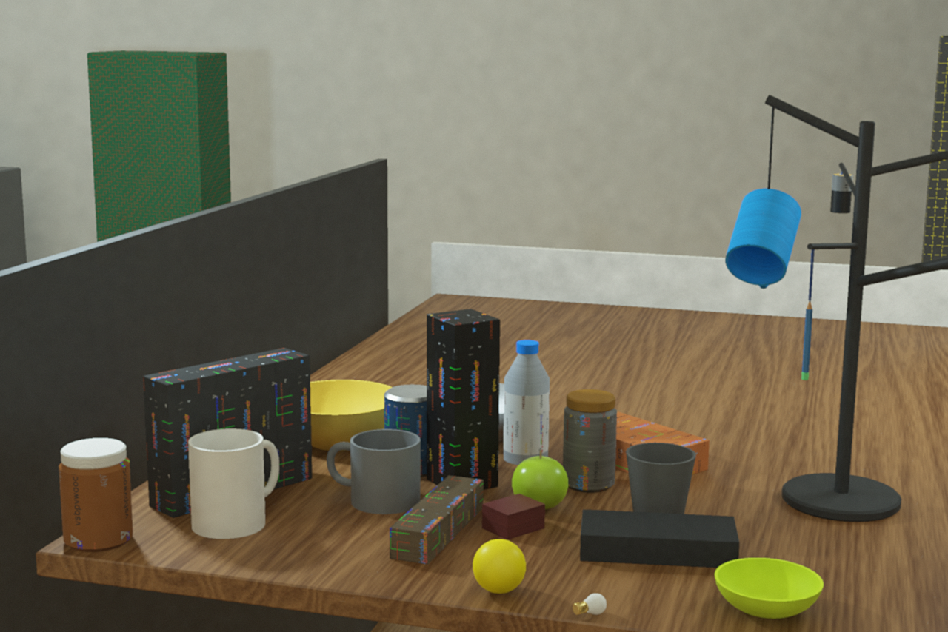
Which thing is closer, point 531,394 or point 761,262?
point 761,262

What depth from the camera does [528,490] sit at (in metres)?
1.666

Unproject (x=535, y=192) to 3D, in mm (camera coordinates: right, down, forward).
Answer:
(212, -423, 4673)

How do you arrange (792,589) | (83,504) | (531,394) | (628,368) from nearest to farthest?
(792,589)
(83,504)
(531,394)
(628,368)

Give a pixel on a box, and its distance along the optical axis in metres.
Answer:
(435, 519), 1.556 metres

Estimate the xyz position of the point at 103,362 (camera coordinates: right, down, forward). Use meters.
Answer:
(-0.514, 0.065, 1.890)

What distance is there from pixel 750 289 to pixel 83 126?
219.5 cm

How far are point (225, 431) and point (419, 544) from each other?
29.7 cm

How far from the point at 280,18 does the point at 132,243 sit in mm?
2411

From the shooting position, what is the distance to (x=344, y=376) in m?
2.303

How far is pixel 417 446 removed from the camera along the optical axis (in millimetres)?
1687

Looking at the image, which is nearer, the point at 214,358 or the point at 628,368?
the point at 214,358

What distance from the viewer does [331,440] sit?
187.5cm

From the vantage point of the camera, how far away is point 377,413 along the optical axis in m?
1.874

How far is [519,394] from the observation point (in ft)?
6.035

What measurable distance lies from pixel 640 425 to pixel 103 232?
192.0cm

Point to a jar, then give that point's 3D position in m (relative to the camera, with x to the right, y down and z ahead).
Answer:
(589,440), at (0.148, 0.159, 1.735)

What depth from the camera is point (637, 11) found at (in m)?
4.681

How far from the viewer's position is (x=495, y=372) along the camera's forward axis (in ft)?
5.697
